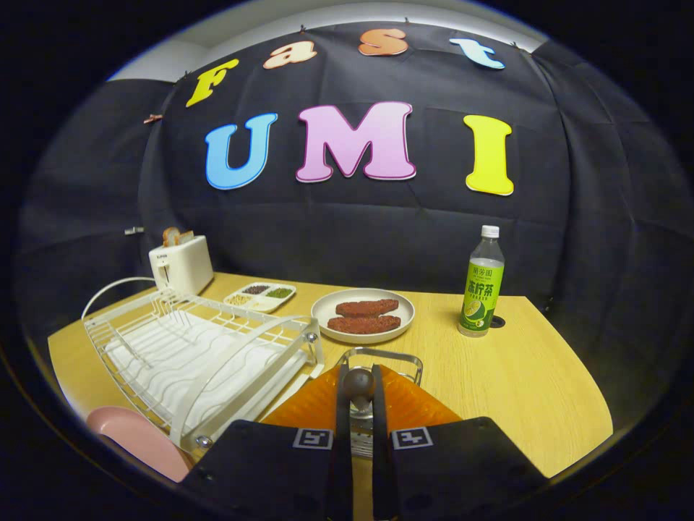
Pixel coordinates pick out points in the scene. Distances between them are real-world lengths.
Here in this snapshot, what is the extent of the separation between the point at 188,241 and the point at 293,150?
44.2 cm

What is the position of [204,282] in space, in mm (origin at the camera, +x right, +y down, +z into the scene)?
(-429, 70, 619)

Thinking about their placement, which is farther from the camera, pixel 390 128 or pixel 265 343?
pixel 390 128

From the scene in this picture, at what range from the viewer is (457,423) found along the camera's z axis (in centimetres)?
5.9

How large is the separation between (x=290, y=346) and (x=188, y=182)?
0.904 m

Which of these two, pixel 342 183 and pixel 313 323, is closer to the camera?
pixel 313 323

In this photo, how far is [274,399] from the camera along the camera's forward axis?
21.1 cm

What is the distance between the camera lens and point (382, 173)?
1.975 feet

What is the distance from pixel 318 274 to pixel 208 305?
392mm

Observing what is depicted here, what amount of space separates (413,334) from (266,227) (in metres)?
0.562

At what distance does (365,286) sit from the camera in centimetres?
68.7

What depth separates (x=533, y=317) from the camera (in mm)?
366

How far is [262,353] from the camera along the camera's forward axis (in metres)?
0.317

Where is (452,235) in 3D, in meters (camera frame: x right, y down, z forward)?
(0.292, -0.082, 0.607)

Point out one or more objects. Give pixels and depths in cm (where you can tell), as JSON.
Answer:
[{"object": "wire handle", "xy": [381, 356]}, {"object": "green bottle", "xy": [481, 289], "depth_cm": 32.2}, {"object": "small tray", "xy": [261, 295], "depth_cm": 53.8}, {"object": "spoon", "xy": [358, 383]}, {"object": "pink plate", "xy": [137, 438]}, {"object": "orange basket", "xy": [411, 405], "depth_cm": 8.6}]

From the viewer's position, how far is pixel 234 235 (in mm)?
741

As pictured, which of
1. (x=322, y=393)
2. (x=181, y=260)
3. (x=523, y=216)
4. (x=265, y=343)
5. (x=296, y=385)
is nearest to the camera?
(x=322, y=393)

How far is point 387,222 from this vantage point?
632 millimetres
